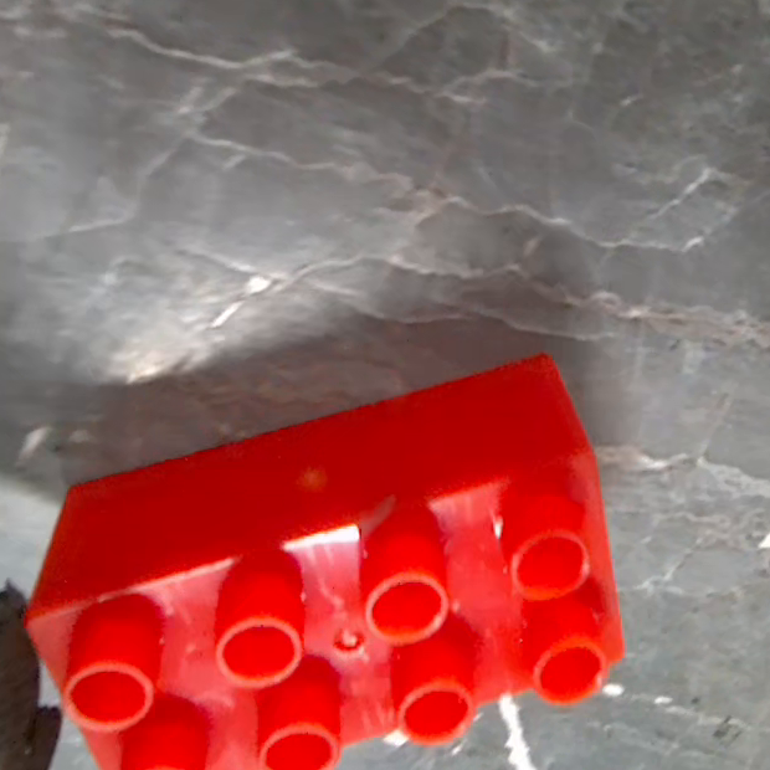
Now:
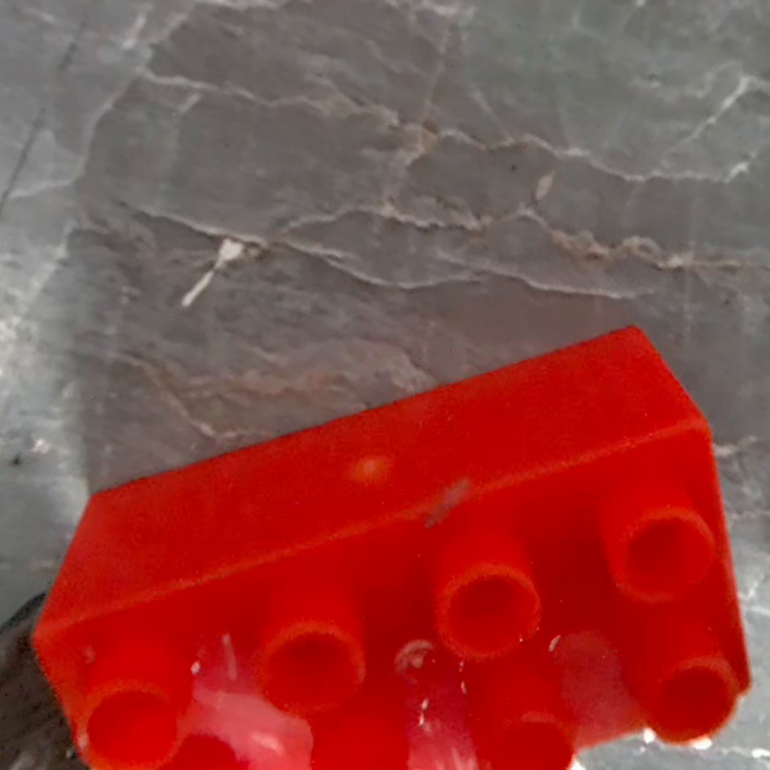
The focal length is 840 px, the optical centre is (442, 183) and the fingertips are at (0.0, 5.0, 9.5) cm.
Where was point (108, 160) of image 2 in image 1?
[158, 206]
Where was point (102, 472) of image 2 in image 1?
[129, 460]
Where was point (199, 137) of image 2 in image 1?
[238, 190]
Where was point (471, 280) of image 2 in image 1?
[461, 319]
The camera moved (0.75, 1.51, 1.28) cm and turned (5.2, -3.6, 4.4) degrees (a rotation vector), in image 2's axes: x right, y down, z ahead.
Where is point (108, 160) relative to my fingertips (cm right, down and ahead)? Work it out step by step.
Match in image 1: (158, 206)
Lens distortion: small
Without the rotation = (158, 206) rotated by (-5.2, 3.6, -4.4) degrees = (219, 301)
Parallax in y = 301 - 160 = 141 px
Pixels from centre = 301 - 183 = 118 px
Depth = (focal length × move down - pixels from centre × move ahead) / parallax = (840 × 1.51 - 118 × 1.28) / 141 = (1268.4 - 151.04) / 141 = 1117.36 / 141 = 7.9 cm
Right of the camera = (x - centre x) × depth / focal length = (108 - 442) × 7.9 / 840 = -3.1 cm
Down from the camera = (y - centre y) × depth / focal length = (160 - 183) × 7.9 / 840 = -0.2 cm
Offset = (right, down, depth) - fingertips = (-3.1, -0.2, 7.9) - (0.0, 5.0, 9.5) = (-3.1, -5.2, -1.6) cm
Between the fingers? no
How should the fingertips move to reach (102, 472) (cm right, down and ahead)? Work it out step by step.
Match in image 1: (129, 460)
Lens distortion: small
Without the rotation = (129, 460) rotated by (-5.2, 3.6, -4.4) degrees = (203, 562)
Parallax in x = 203 - 102 = 101 px
Pixels from centre = 203 - 442 = -239 px
Depth = (focal length × move right - pixels from centre × move ahead) / parallax = (840 × 0.75 - (-239) × 1.28) / 101 = (630 - (-305.92)) / 101 = 935.92 / 101 = 9.3 cm
Right of the camera ≈ -3.8 cm
Down from the camera ≈ 3.0 cm
Offset = (right, down, depth) - fingertips = (-3.8, 3.0, 9.3) - (0.0, 5.0, 9.5) = (-3.8, -2.0, -0.2) cm
Between the fingers? no
